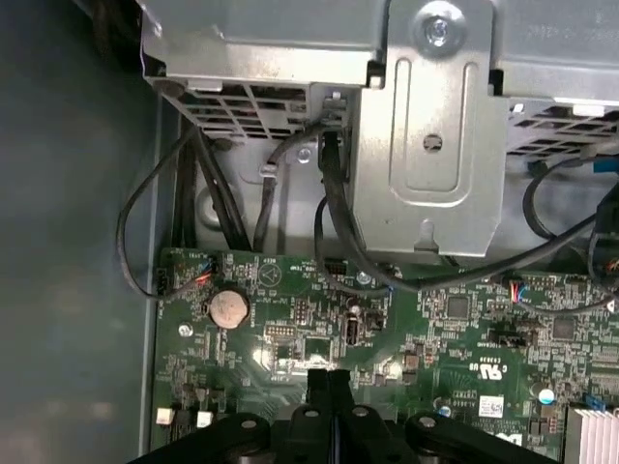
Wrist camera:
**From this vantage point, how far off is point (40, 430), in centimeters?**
12.2 centimeters

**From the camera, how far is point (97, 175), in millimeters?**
144 millimeters

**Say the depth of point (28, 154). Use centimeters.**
10.6 centimeters

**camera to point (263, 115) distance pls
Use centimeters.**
16.7 centimeters

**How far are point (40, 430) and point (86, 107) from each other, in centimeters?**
10.9 centimeters

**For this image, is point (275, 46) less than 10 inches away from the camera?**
yes

